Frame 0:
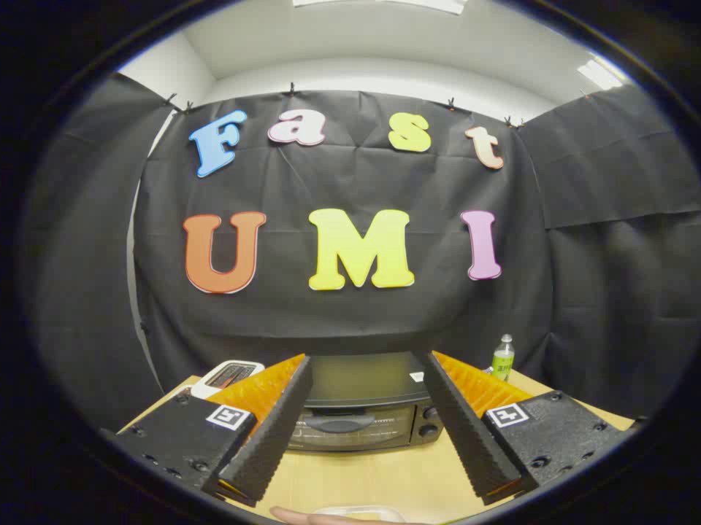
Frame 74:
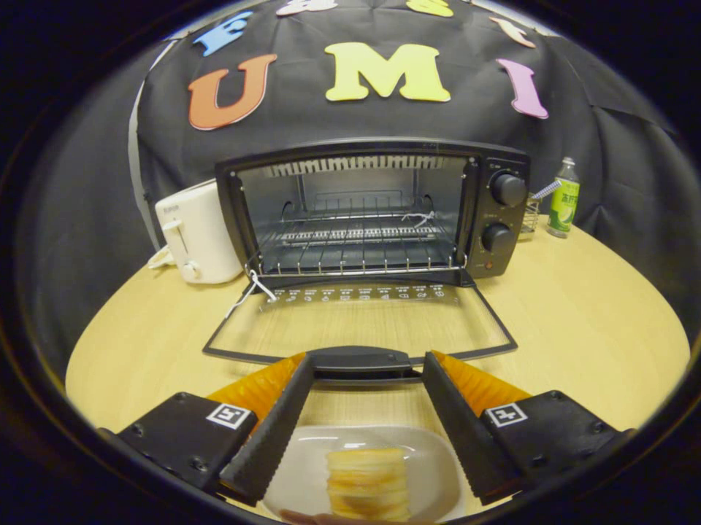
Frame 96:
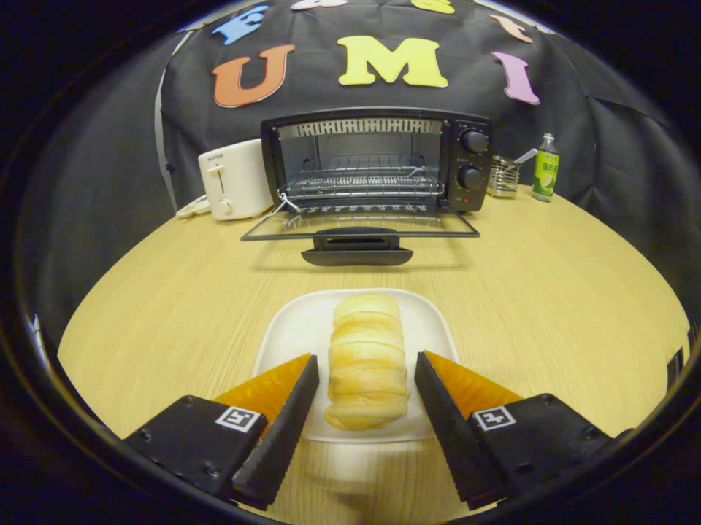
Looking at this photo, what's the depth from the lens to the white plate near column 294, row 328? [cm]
18.5 centimetres or so.
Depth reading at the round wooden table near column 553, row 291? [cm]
Somewhere near 19.0 centimetres.
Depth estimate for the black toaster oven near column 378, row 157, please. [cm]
About 48.7 centimetres.
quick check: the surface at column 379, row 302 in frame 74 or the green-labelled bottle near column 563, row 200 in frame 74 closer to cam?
The surface at column 379, row 302 in frame 74 is closer to the camera.
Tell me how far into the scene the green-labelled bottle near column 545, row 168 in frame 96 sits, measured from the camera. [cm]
The camera is 37.5 centimetres from the green-labelled bottle near column 545, row 168 in frame 96.
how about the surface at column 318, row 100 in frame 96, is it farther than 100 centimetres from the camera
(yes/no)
no
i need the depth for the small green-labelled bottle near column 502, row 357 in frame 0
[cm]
48.1 centimetres, roughly.
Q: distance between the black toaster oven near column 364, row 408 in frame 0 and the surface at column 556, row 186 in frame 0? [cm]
I'd say 124.0 centimetres.
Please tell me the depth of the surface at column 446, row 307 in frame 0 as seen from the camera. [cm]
Estimated at 74.9 centimetres.
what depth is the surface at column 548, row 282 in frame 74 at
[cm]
Somewhere near 25.5 centimetres.
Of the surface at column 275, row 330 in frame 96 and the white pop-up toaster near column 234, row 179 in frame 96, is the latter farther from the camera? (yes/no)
yes
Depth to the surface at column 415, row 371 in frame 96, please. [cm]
13.8 centimetres or so.
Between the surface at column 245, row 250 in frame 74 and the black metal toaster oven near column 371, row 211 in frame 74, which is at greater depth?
The black metal toaster oven near column 371, row 211 in frame 74 is more distant.
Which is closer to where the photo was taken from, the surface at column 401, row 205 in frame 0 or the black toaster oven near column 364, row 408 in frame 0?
Pretty sure it's the black toaster oven near column 364, row 408 in frame 0.
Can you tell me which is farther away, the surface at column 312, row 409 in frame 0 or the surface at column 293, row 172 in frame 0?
I think the surface at column 293, row 172 in frame 0.
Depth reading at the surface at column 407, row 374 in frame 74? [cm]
About 14.4 centimetres.
